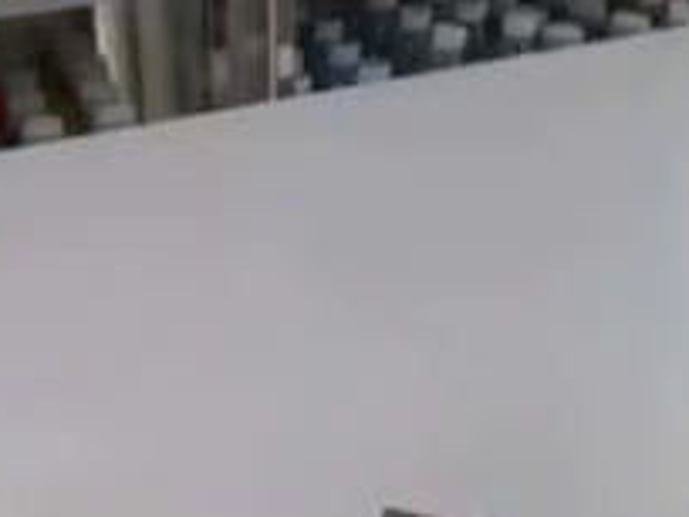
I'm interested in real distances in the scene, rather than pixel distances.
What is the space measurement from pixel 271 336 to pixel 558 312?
89mm

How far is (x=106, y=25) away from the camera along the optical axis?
46.07 inches

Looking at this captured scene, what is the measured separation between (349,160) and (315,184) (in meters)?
0.024

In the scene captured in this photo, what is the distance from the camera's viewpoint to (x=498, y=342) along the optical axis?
1.148 ft

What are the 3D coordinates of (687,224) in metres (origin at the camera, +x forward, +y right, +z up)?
(0.419, 0.113, 0.011)

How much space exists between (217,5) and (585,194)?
549 mm

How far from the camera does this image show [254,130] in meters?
0.468

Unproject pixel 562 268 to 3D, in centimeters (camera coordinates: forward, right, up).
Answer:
(39.0, 6.8, -0.3)

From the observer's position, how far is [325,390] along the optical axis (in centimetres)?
32.4

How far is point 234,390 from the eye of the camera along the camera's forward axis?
321 mm

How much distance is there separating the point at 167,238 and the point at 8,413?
0.347ft

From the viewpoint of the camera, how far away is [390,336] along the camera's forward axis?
0.349 meters

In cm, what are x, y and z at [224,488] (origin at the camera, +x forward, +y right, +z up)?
(28.6, -3.1, -5.9)

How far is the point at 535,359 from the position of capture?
1.130 ft

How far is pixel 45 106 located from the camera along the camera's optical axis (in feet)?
3.503

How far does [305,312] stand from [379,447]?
0.064 metres

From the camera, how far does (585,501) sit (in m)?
0.294

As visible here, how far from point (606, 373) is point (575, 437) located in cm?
3.3
